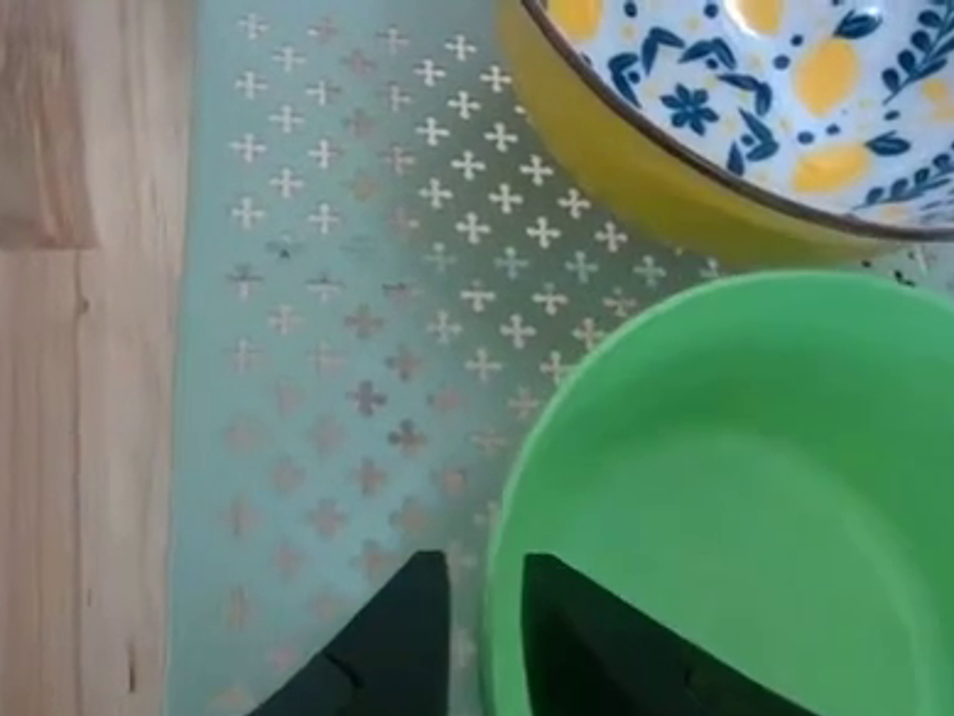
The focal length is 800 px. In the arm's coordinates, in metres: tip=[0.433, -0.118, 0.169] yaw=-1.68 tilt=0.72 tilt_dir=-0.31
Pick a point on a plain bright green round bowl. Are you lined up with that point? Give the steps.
Plain bright green round bowl: at (798, 565)
Going straight down, the gripper lands at: (347, 673)
Offset right in the image ≈ 0.065 m
Offset up in the image ≈ 0.010 m
Image right, in the arm's axes = (cos(yaw), sin(yaw)) = (cos(-1.68), sin(-1.68)) = (-0.109, -0.994)
Image up, in the arm's axes = (-sin(yaw), cos(yaw)) = (0.994, -0.109)
Move = offset right * image right + offset up * image up = 0.065 * (-0.109, -0.994) + 0.010 * (0.994, -0.109) = (0.003, -0.066) m
Target = tip + move = (0.433, -0.118) + (0.003, -0.066) = (0.436, -0.184) m
Distance to move = sqrt(0.003^2 + (-0.066)^2) = 0.066 m
Lined up (within 0.02 m)? 0.066 >= 0.02, so no
